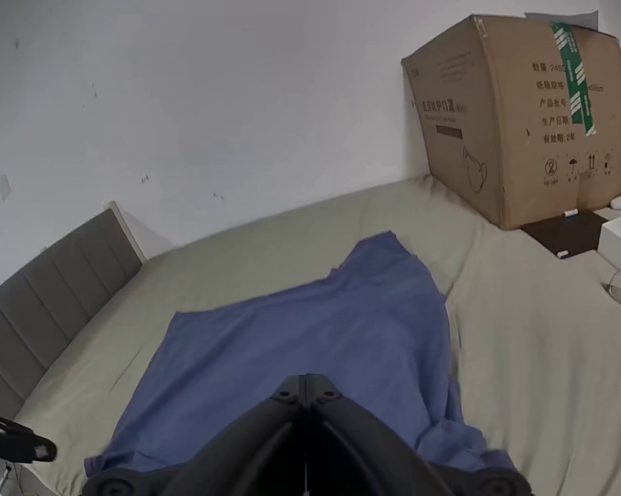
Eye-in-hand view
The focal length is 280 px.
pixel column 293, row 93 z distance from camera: 39.1 in.
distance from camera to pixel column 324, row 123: 41.1 in.
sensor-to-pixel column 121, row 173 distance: 45.5 in.
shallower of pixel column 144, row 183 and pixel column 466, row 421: Pixel column 466, row 421.
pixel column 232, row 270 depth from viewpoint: 32.3 in.
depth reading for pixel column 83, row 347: 27.3 in.
